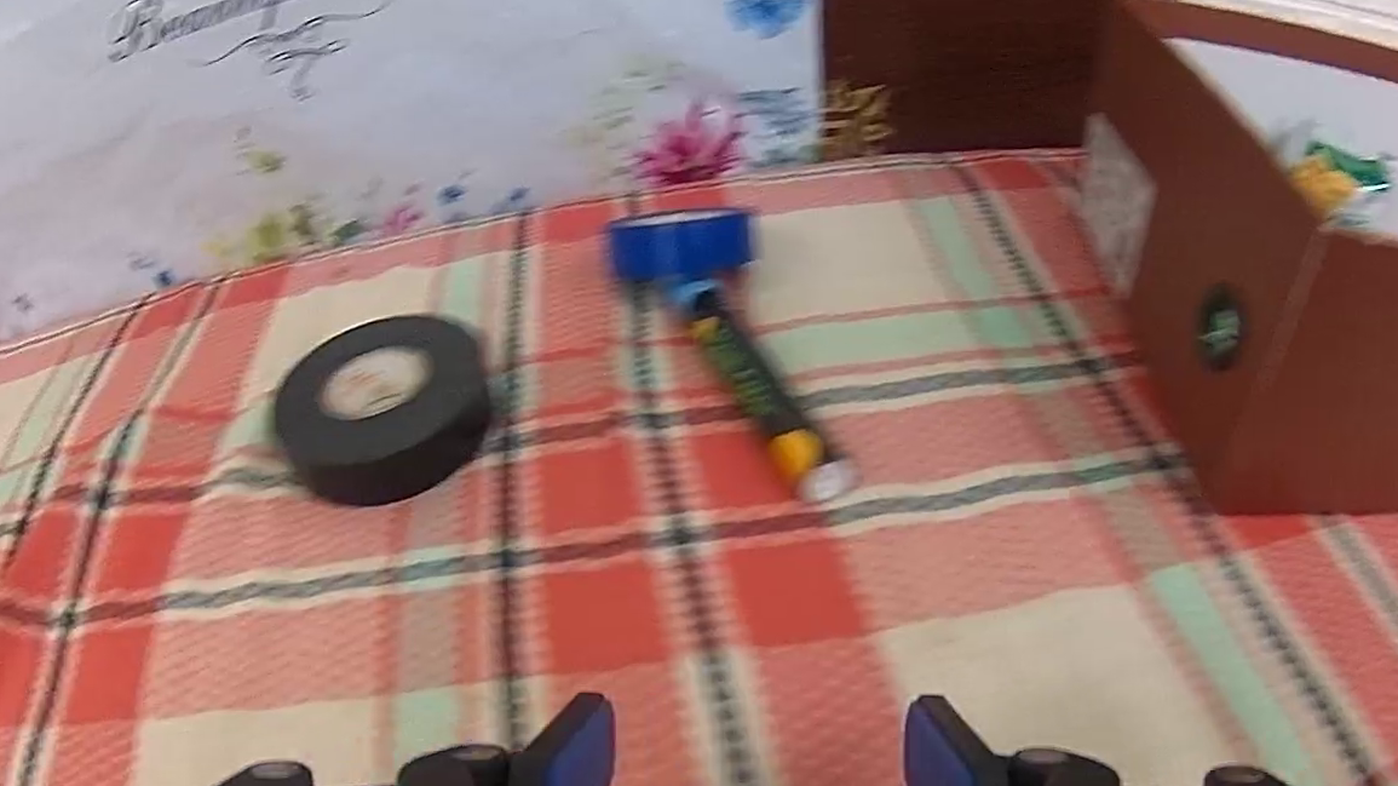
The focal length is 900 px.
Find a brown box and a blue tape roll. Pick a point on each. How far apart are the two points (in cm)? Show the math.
Brown box: pixel (1384, 377), depth: about 19.3 cm
Blue tape roll: pixel (677, 246), depth: about 28.9 cm
Offset in the image plane: about 19.7 cm
Depth offset = 28.9 - 19.3 = 9.6 cm
Straight-line distance = sqrt(offset in the image plane^2 + depth offset^2) = sqrt(19.7^2 + 9.6^2) = 21.9 cm
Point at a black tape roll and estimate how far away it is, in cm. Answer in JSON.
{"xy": [381, 409], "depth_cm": 24.7}
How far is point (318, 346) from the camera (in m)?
0.271
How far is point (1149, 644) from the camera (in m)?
0.204
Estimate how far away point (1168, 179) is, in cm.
25.2
